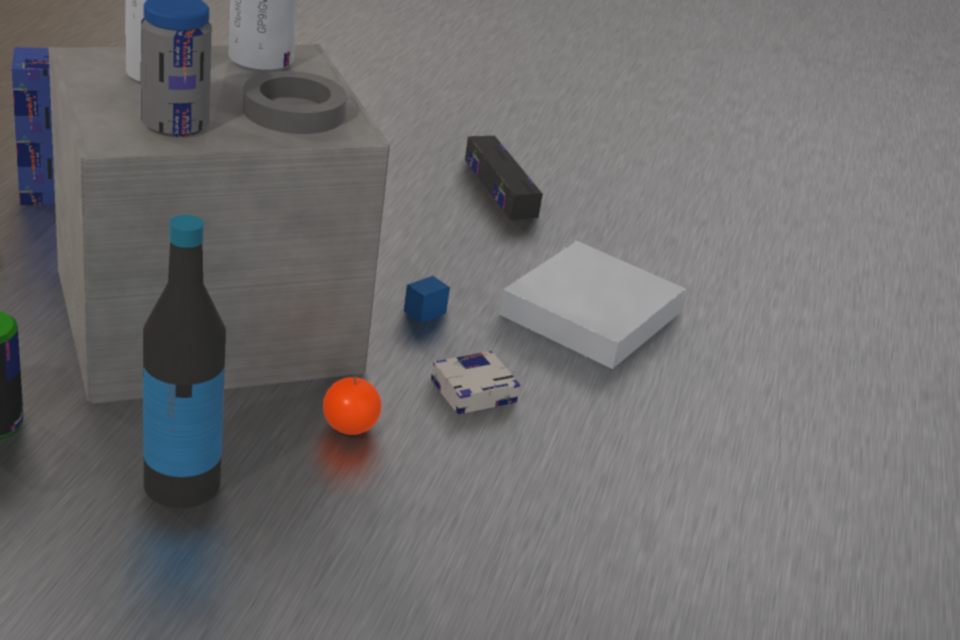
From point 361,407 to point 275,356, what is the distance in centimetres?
13.6

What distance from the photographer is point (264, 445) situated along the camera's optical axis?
139.4 centimetres

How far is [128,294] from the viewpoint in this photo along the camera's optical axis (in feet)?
4.452

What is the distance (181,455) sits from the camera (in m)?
1.259

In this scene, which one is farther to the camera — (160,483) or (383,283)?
(383,283)

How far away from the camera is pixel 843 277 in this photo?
1.890m

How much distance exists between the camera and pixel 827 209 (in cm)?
207.6

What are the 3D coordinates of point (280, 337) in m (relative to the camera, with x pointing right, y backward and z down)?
(-0.222, -1.457, 0.019)

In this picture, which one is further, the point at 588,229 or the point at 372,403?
the point at 588,229

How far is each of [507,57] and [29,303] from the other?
3.813 ft

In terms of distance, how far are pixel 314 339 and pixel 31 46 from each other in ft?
3.377

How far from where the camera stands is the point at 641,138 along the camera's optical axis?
7.257ft

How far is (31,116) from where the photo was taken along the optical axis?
1.685 meters

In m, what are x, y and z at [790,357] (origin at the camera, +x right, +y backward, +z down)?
(0.400, -1.687, 0.048)

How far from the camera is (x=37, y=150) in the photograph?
67.41 inches

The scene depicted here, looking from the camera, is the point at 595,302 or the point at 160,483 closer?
the point at 160,483

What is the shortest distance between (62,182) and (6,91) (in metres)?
0.664

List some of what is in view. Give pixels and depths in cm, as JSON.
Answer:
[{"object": "block", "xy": [426, 299], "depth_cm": 162.0}]
